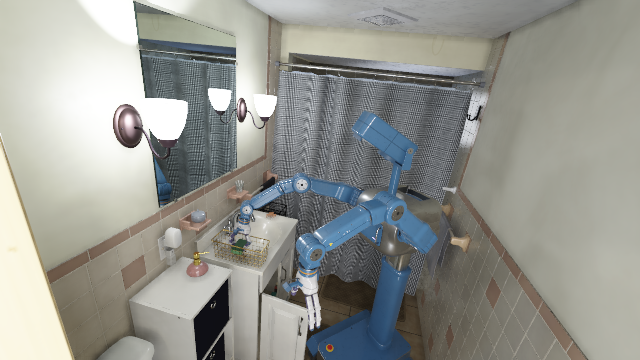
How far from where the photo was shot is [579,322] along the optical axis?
2.403 feet

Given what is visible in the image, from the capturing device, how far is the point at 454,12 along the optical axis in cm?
129.4

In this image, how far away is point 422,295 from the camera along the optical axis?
2301 mm

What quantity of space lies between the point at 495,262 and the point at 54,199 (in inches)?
66.46

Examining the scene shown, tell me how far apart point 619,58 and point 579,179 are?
364mm

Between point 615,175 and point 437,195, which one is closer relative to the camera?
point 615,175

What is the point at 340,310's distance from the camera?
225.2 centimetres

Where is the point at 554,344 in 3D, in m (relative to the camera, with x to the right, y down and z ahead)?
(0.717, 0.503, 0.795)

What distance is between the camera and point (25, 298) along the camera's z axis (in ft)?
0.653

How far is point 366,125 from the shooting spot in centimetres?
105.3

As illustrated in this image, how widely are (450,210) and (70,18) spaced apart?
2.206m

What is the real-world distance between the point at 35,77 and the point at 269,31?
1.459m

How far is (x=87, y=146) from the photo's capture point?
0.820m

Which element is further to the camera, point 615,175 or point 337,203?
point 337,203

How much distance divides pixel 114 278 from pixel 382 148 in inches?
45.97

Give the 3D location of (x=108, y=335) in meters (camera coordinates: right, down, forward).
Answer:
(-0.821, 0.604, 1.010)

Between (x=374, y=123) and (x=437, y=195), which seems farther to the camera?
(x=437, y=195)

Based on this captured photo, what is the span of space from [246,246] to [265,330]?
54.8 cm

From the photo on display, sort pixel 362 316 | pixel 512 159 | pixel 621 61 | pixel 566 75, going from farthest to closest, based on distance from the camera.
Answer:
pixel 362 316, pixel 512 159, pixel 566 75, pixel 621 61

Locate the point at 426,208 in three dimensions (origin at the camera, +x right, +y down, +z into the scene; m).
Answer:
(0.500, 0.134, 1.222)

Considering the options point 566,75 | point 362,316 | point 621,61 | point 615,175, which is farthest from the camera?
point 362,316

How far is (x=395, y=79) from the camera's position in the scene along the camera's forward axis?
273.4 centimetres

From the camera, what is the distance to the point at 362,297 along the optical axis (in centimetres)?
240.5
